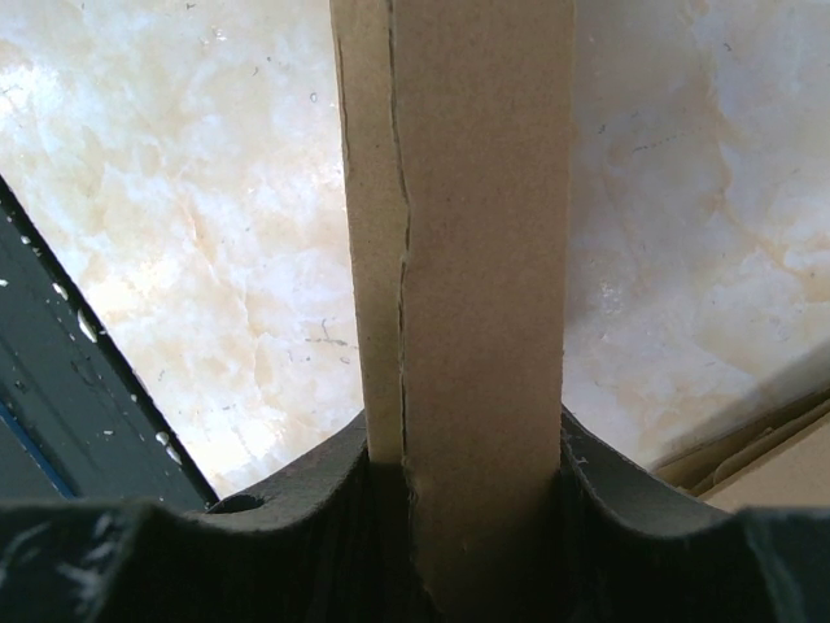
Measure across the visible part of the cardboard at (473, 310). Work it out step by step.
True span: about 3.0 cm
Opposite edges: (357, 310), (562, 310)
Span in pixels = 562 - 357 = 205 px
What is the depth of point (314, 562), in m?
0.06
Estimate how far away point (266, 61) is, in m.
0.20
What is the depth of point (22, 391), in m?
0.25
